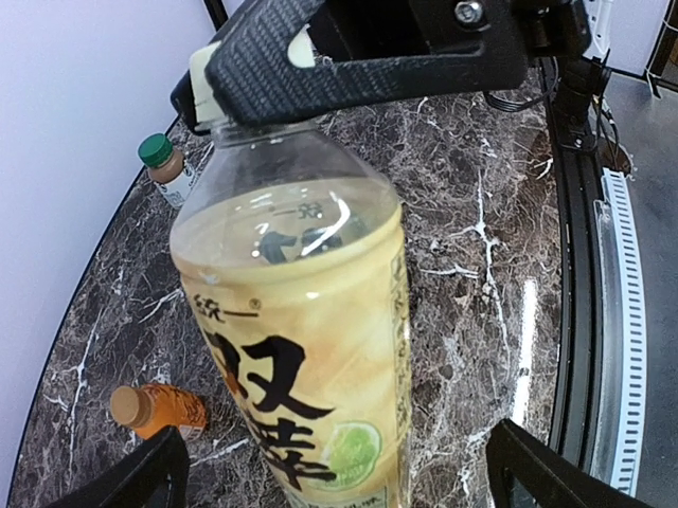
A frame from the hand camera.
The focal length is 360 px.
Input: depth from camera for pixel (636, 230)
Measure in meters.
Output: 0.38 meters.
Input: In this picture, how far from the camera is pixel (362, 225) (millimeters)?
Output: 74 millimeters.
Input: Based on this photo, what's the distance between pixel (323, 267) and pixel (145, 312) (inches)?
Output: 19 inches.
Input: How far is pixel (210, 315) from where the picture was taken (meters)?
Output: 0.08 meters.
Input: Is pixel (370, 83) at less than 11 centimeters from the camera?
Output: Yes.
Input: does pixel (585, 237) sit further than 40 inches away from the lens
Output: No.
